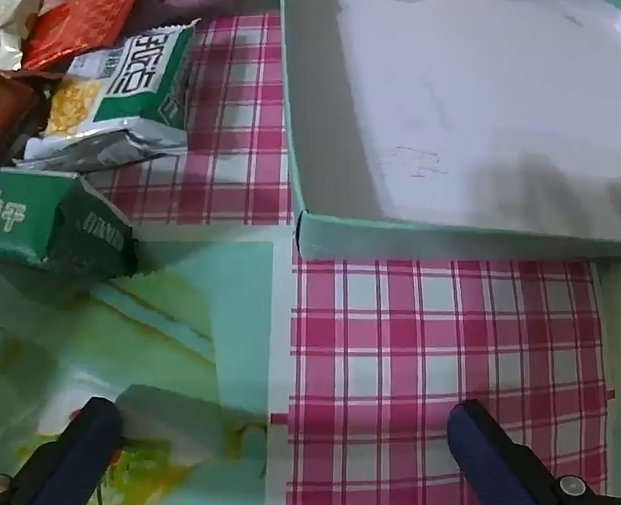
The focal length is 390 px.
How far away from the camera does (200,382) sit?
108mm

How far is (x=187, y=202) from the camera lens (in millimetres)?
132

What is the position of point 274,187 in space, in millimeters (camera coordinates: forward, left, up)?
(136, 12, 23)

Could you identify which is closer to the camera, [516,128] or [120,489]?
[120,489]

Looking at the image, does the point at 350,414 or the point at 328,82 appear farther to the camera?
the point at 328,82

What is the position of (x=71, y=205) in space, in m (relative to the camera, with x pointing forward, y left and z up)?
(0.086, 0.060, 0.013)

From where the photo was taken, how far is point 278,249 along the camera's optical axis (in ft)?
0.416

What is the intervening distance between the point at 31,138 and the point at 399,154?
13.9 cm

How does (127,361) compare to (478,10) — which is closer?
(127,361)

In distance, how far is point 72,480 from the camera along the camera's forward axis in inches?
2.58

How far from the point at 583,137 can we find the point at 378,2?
0.126m

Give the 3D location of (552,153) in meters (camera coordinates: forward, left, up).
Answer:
(0.149, -0.109, 0.046)

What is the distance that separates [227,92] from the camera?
152 millimetres

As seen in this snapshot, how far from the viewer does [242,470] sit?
3.87 inches

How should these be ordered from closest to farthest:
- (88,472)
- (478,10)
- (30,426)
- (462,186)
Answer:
(88,472), (30,426), (462,186), (478,10)

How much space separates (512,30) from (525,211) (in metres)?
0.130

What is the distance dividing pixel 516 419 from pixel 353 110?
0.418 ft

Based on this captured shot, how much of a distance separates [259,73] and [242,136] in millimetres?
37

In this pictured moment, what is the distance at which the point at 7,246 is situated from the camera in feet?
0.258

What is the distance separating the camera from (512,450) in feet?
0.244

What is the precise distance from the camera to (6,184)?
3.30 inches

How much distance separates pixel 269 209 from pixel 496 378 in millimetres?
95

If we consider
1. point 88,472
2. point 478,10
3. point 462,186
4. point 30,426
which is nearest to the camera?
point 88,472
